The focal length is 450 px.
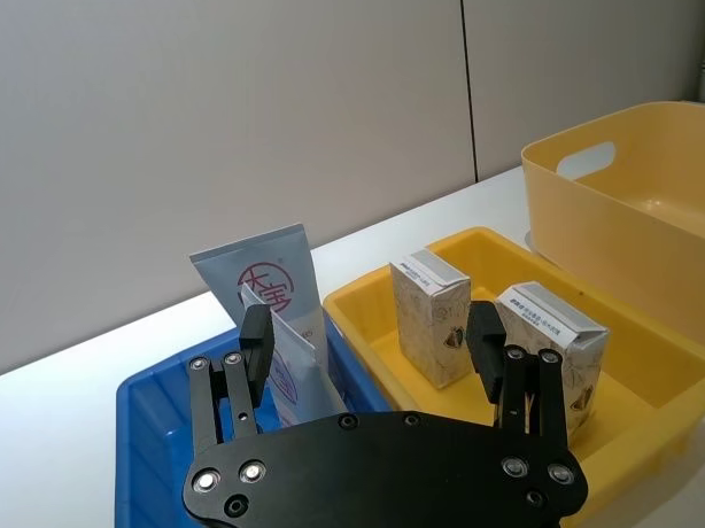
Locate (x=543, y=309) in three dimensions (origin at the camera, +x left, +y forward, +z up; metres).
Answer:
(-0.114, 0.269, -0.027)

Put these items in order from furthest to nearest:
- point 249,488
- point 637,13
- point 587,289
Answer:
1. point 637,13
2. point 587,289
3. point 249,488

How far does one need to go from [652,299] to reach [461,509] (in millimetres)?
328

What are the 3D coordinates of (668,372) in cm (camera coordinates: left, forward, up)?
(-21.4, 30.1, -7.3)

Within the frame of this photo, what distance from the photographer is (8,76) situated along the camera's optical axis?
38.9cm

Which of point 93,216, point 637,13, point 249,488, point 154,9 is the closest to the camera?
point 249,488

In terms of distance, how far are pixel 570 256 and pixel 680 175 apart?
19.1 cm

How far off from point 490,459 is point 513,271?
0.328 metres

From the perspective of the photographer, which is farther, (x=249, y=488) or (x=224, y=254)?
(x=224, y=254)

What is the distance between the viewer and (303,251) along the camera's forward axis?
269mm

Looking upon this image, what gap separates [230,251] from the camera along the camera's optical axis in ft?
0.859

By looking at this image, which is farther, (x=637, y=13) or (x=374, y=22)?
(x=637, y=13)

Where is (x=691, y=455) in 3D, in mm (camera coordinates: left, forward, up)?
(-233, 306, -131)

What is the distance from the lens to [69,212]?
0.457m

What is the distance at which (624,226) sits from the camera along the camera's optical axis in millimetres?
342

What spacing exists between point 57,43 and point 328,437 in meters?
0.446

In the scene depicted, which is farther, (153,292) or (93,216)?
(153,292)

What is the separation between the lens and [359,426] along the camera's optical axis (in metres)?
0.123

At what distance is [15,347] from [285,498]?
51.8 cm

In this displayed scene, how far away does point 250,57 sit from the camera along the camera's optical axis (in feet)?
1.574

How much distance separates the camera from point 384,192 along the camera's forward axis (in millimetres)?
637

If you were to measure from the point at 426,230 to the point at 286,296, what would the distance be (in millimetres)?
375

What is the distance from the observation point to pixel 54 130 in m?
0.421
